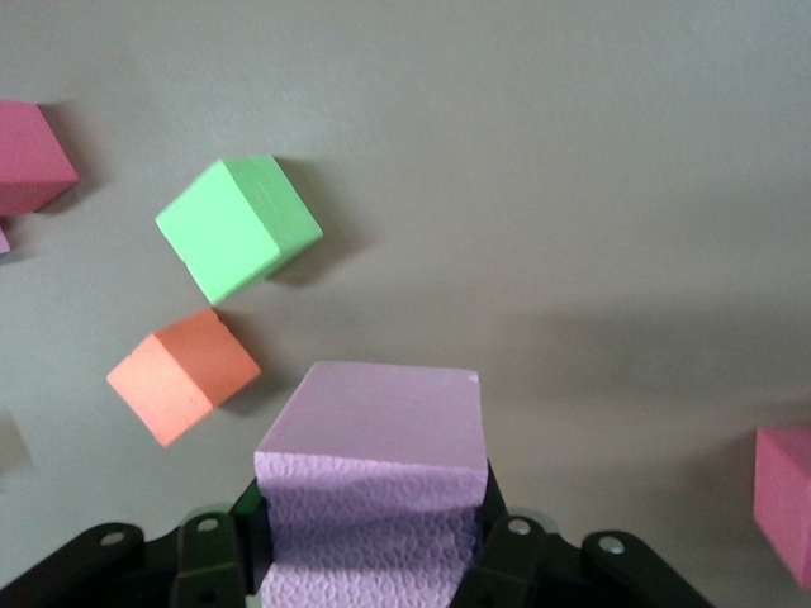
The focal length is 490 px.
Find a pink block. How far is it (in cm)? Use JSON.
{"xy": [38, 171], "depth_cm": 33.1}
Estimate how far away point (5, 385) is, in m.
0.44
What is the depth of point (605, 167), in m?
0.27
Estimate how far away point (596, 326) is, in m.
0.29
